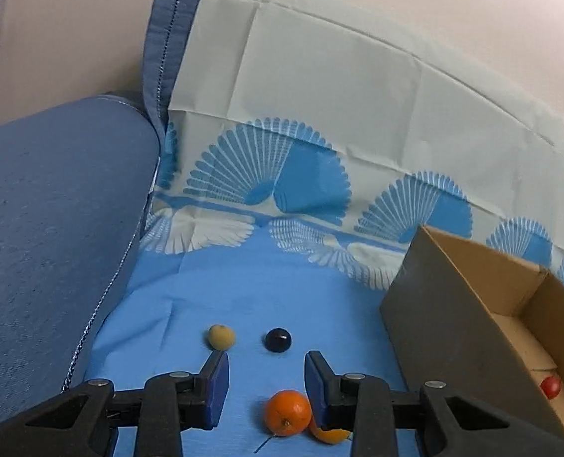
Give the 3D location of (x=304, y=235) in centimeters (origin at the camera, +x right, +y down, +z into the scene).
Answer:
(3.8, 1.2, 62.3)

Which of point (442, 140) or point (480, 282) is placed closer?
point (480, 282)

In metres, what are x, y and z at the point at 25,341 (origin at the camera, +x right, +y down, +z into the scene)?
(-0.133, 0.055, 0.152)

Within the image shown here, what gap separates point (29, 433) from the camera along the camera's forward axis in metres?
0.055

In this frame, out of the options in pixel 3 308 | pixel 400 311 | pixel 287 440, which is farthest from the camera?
pixel 400 311

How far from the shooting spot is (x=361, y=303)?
1.622ft

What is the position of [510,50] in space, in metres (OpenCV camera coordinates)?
(0.593, -0.482, 0.750)

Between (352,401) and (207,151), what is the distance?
516 millimetres

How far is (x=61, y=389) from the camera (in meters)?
0.201

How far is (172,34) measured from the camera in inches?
20.71

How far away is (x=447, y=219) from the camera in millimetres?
686

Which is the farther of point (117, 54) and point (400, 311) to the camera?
point (117, 54)

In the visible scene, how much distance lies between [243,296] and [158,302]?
10.2 cm

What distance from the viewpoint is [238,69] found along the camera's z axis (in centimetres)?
54.9

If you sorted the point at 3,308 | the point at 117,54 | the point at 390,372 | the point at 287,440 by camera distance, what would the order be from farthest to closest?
1. the point at 117,54
2. the point at 390,372
3. the point at 287,440
4. the point at 3,308

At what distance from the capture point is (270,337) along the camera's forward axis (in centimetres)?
36.6

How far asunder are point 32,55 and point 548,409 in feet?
3.336

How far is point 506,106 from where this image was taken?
65.7 cm

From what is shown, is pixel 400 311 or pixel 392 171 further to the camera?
pixel 392 171

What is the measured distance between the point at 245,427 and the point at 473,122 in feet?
2.213

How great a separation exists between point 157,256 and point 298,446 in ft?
1.018

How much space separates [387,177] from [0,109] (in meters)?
0.874

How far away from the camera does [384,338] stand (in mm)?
440
